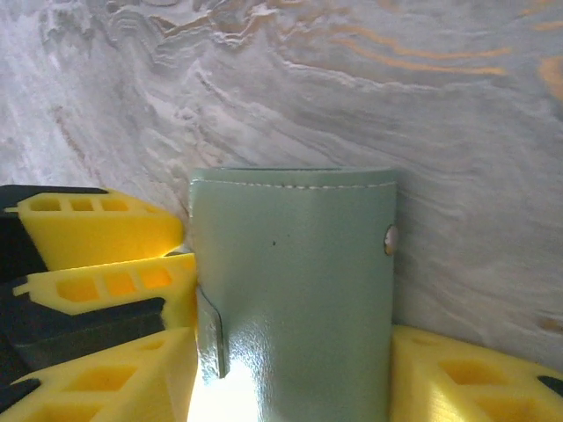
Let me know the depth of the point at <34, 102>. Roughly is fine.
around 0.30m
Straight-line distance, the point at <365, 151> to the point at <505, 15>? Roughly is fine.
around 0.04m
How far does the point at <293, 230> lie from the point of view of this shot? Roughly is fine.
around 0.08m
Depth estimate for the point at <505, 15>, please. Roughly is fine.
around 0.06m
